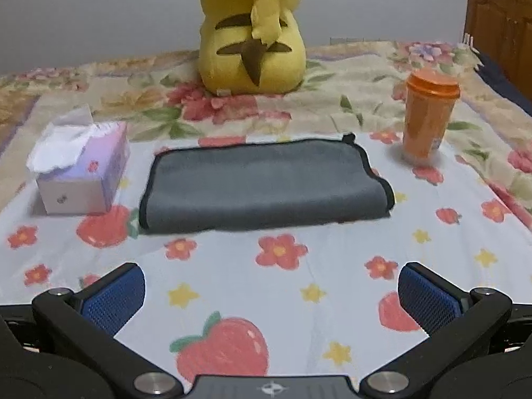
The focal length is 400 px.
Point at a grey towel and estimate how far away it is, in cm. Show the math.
Location: (263, 188)
Opposite edges: (142, 196), (379, 176)
Apparent size = √((379 − 142)² + (196 − 176)²) = 238 px
Actual size ≈ 30.5 cm
Distance from the camera = focal length × actual size / apparent size = 400 × 30.5 / 238 = 51.3 cm
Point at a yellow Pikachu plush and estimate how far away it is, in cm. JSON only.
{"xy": [255, 5], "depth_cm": 71.8}
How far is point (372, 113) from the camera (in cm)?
77.0
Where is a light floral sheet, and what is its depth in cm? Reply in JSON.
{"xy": [324, 286], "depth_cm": 37.7}
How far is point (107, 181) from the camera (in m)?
0.456
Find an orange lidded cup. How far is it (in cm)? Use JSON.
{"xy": [430, 116], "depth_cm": 52.8}
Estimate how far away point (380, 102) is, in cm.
81.8
